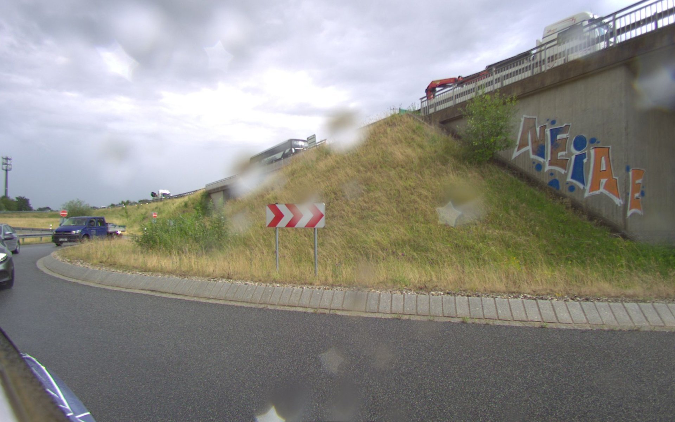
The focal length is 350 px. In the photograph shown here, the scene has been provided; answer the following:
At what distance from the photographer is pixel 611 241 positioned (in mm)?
8999

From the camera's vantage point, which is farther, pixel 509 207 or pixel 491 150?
pixel 491 150

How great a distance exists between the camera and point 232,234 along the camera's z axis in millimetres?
14534

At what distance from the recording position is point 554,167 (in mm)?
12619

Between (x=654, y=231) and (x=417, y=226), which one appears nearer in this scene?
(x=417, y=226)

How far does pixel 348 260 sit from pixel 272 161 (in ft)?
117

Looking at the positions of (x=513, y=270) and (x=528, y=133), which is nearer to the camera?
(x=513, y=270)

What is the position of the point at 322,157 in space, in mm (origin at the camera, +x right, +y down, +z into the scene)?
(-557, -2954, 20205)

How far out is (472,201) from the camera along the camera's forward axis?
34.9 feet

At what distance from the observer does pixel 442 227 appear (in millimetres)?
9796

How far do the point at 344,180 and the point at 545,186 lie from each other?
7.19m

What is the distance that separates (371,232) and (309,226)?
3190mm

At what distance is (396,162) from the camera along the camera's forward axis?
13437 mm

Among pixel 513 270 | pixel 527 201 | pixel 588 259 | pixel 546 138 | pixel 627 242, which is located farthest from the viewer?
pixel 546 138

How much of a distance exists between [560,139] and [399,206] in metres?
6.59

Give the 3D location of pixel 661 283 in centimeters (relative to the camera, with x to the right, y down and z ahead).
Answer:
(578, 126, 616)

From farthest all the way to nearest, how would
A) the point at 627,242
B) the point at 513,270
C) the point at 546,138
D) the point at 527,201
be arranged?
the point at 546,138
the point at 527,201
the point at 627,242
the point at 513,270

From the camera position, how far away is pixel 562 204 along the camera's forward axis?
10.6 metres

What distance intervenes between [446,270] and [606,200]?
23.4 ft

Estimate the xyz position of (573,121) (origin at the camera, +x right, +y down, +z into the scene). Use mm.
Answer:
(8300, -2968, 12086)

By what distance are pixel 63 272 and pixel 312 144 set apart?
1752 cm

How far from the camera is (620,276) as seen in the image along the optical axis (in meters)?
6.77

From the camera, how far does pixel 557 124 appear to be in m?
12.5
